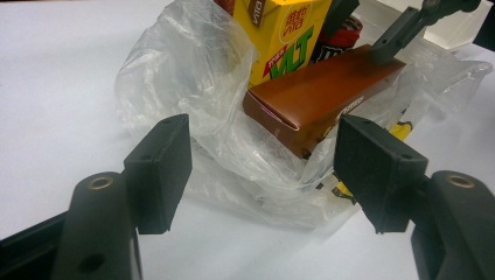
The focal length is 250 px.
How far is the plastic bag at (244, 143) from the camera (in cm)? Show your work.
Real size ≈ 19.4 cm
Endpoints: (142, 34), (320, 224)
Size in the image = sqrt((320 - 142)^2 + (224 - 34)^2) = 260 px
Depth = focal length * real size / size in the image = 250 * 19.4 / 260 = 18.7 cm
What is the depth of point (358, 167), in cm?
9.1
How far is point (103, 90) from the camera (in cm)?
23.6
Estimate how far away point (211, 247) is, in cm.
15.3
